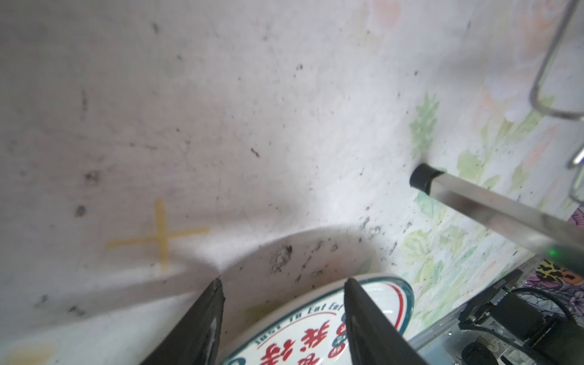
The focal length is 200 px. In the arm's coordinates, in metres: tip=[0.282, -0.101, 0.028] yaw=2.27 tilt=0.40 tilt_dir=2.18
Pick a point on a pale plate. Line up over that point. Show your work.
Pale plate: at (301, 335)
Going straight down, the gripper lands at: (272, 260)
Error right in the picture ≈ 0.012 m
Error up in the picture ≈ -0.052 m
Picture right, in the arm's axes = (cos(yaw), sin(yaw)) = (cos(2.27), sin(2.27)) = (-0.644, 0.765)
Picture up, in the arm's axes = (-sin(yaw), cos(yaw)) = (-0.765, -0.644)
Move = error right × picture right + error up × picture up = 0.012 × (-0.644, 0.765) + (-0.052) × (-0.765, -0.644) = (0.032, 0.043) m
New position = tip + move = (0.282, -0.101) + (0.032, 0.043) = (0.314, -0.058) m
Distance to move = √(0.032² + 0.043²) = 0.054 m
Lined up before moving (within 0.02 m)? 0.054 ≥ 0.02, so no
